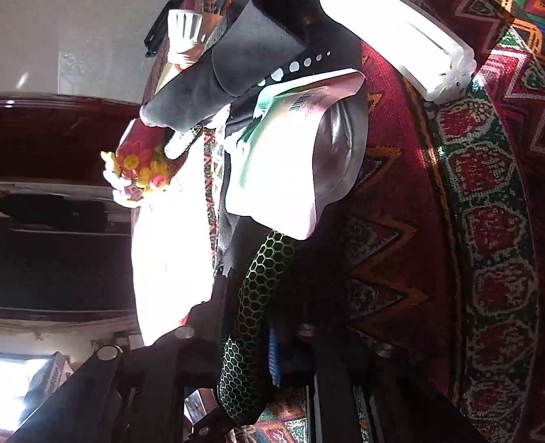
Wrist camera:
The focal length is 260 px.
> What's the range from the camera to the flowers, in cm? A rough figure will do. Just the number. Answer 'None' if you can't see it.
25
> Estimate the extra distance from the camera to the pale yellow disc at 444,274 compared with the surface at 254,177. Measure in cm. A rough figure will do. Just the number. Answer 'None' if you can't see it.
None
> How much distance separates the camera from the surface at 112,302, in cm? A rough figure will do. Just the number.
207
> Where in the image do you see the white ribbed cup, and how far from the camera (in cm)? Answer 'None' if you can't see it.
187,31, 18 centimetres
